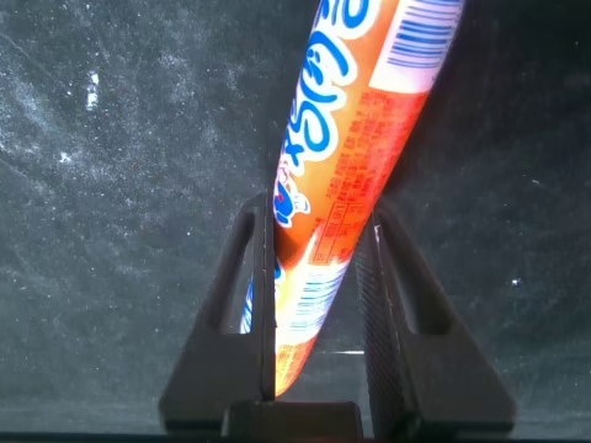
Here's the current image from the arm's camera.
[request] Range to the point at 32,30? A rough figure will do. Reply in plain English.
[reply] Seen from the camera, the point at 32,30 lies at a depth of 4 in.
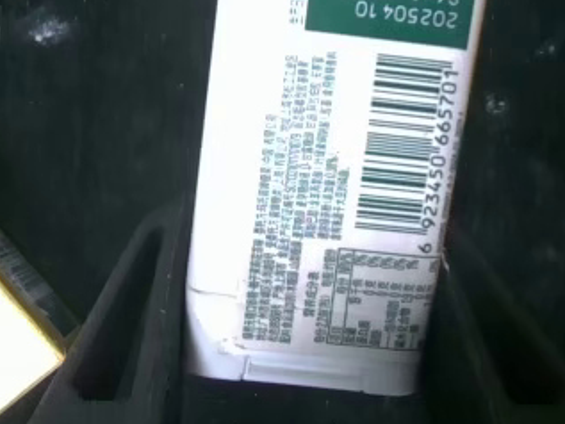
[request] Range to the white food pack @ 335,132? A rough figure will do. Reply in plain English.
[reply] Seen from the camera, the white food pack @ 335,132 lies at a depth of 4 in.
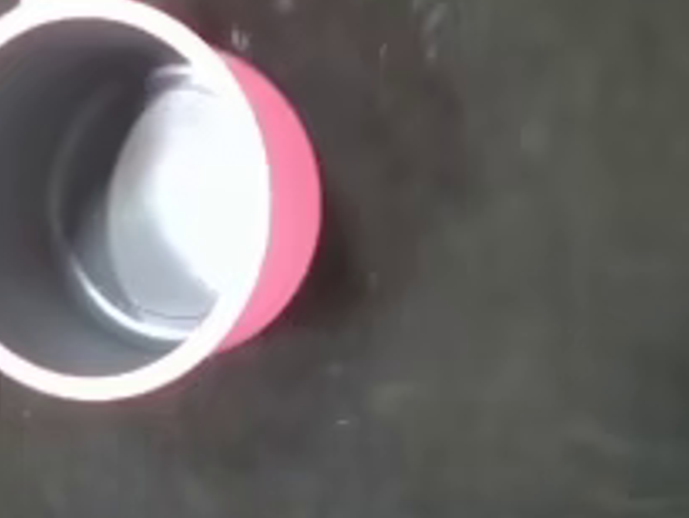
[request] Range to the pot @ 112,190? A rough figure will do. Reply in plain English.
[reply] Seen from the camera, the pot @ 112,190 lies at a depth of 12 in.
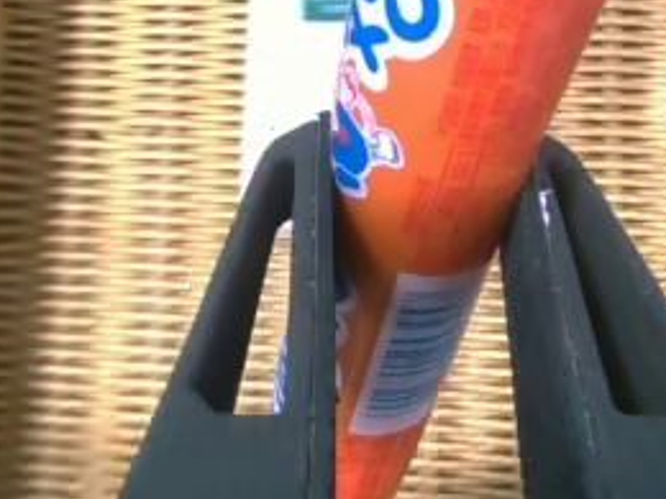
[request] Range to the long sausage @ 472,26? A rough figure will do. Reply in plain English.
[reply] Seen from the camera, the long sausage @ 472,26 lies at a depth of 4 in.
